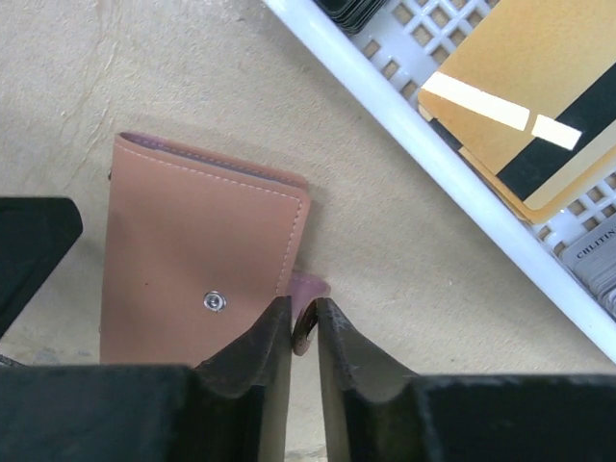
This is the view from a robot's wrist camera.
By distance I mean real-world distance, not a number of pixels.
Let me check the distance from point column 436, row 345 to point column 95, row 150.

The vector from point column 436, row 345 to point column 95, row 150 has a length of 16.7 cm.

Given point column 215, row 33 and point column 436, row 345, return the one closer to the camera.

Of the two, point column 215, row 33 and point column 436, row 345, the one nearest the camera is point column 215, row 33.

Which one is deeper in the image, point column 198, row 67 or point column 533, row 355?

As for point column 533, row 355 and point column 198, row 67, the farther away is point column 533, row 355.

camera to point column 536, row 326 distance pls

The z-distance from the camera to point column 536, row 326 is 17.8 cm.

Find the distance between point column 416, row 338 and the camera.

The z-distance from the camera to point column 416, row 338 is 18.6 cm.

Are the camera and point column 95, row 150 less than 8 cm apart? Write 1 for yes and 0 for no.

0

